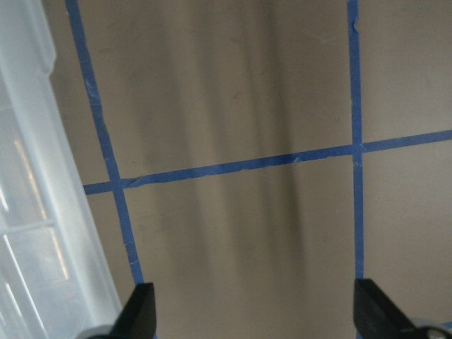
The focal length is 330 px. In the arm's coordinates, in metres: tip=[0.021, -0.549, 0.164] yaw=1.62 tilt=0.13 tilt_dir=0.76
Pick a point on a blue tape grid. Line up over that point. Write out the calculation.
Blue tape grid: pixel (233, 165)
Spot straight below the gripper: (225, 192)
Error right in the picture ~ 0.009 m
Error up in the picture ~ 0.028 m
Picture right, in the arm's axes = (cos(yaw), sin(yaw)) = (cos(1.62), sin(1.62)) = (-0.049, 0.999)
Picture up, in the arm's axes = (-sin(yaw), cos(yaw)) = (-0.999, -0.049)
Move = error right * picture right + error up * picture up = 0.009 * (-0.049, 0.999) + 0.028 * (-0.999, -0.049) = (-0.028, 0.008) m
New position = tip + move = (0.021, -0.549) + (-0.028, 0.008) = (-0.007, -0.541) m
Distance to move = sqrt((-0.028)**2 + 0.008**2) = 0.029 m
Lined up before moving (within 0.02 m)? 0.029 >= 0.02, so no
